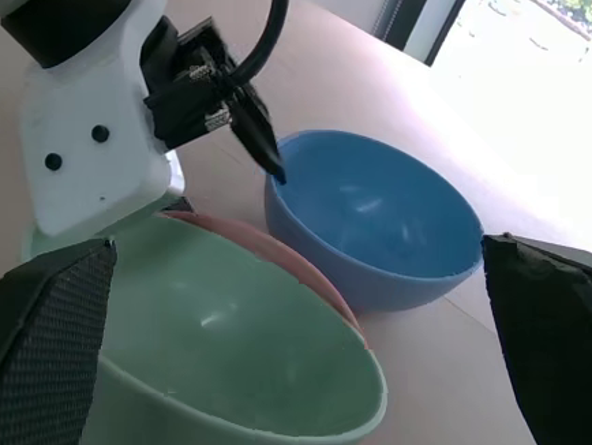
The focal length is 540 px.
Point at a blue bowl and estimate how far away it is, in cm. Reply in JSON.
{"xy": [371, 216], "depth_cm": 36.7}
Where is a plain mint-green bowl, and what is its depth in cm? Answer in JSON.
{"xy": [238, 388], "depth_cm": 23.8}
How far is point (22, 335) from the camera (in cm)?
6.6
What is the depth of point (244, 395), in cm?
23.6
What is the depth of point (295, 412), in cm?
22.3
